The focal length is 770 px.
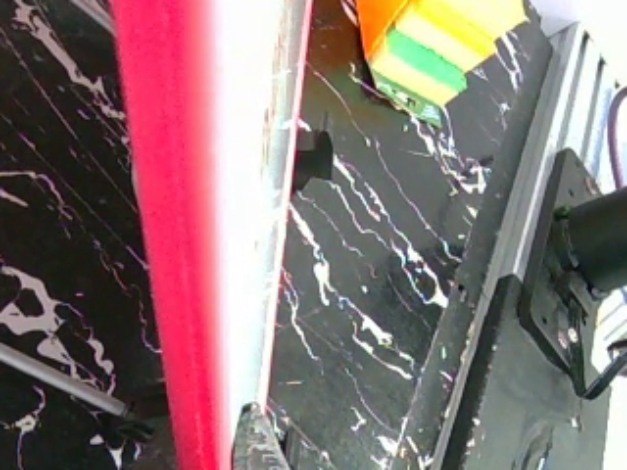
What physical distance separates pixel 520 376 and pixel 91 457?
0.956ft

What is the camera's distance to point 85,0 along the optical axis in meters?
0.32

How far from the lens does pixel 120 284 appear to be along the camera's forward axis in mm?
272

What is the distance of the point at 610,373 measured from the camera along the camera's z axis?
0.49m

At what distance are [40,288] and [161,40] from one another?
21.1 cm

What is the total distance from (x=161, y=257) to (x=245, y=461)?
55mm

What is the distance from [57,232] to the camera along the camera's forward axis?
261 mm

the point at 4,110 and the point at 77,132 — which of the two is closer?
the point at 4,110

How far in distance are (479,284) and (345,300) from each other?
0.437 feet

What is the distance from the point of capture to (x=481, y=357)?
1.447ft

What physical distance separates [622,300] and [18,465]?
1.612 feet

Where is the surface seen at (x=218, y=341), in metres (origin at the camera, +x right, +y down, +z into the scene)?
(-0.010, 0.011, 0.079)

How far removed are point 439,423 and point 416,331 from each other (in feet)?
0.16

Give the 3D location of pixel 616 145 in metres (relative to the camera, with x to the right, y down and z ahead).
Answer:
(0.254, -0.073, 0.695)

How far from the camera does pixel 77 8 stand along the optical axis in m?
0.31

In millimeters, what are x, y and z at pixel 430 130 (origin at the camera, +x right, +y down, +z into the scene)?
(70, -63, 492)

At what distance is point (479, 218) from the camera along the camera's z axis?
0.50 metres

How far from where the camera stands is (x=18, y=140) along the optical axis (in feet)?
0.86

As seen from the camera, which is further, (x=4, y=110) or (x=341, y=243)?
(x=341, y=243)

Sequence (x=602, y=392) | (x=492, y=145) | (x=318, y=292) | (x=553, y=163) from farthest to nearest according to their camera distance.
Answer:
(x=553, y=163), (x=492, y=145), (x=602, y=392), (x=318, y=292)

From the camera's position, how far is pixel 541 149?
0.60 m

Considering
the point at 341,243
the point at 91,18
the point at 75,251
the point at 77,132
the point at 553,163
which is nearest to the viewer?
the point at 75,251

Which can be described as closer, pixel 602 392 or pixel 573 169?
pixel 602 392
